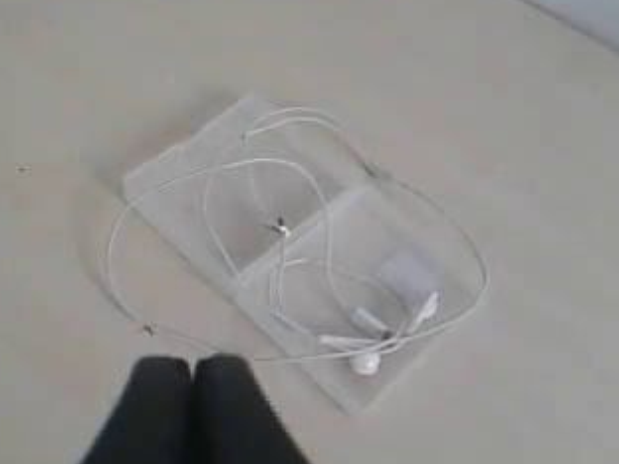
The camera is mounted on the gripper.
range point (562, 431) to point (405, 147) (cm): 19.3
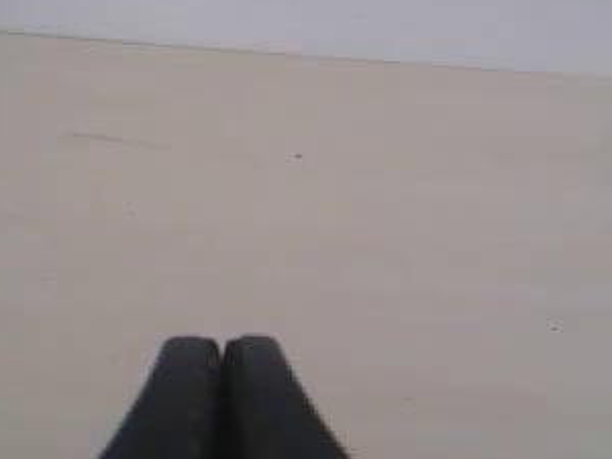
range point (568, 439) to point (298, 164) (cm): 22.4
